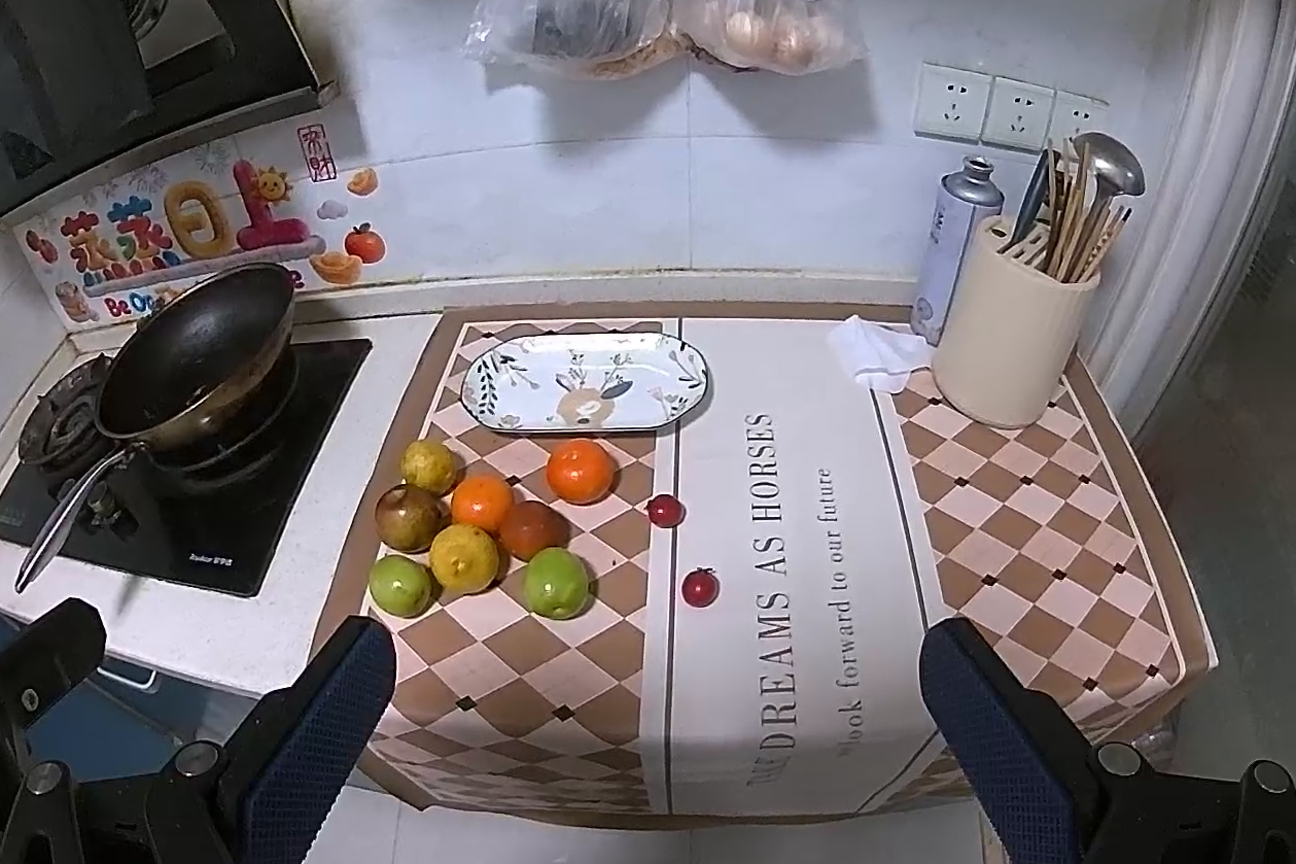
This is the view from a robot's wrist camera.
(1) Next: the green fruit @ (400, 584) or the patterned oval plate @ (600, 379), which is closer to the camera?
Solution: green fruit
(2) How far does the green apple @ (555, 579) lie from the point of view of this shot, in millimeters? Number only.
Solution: 522
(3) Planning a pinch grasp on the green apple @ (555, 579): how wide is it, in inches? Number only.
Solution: 2.2
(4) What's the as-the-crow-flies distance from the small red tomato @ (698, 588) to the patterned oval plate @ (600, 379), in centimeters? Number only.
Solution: 29.4
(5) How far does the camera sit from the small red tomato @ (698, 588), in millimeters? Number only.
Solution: 541
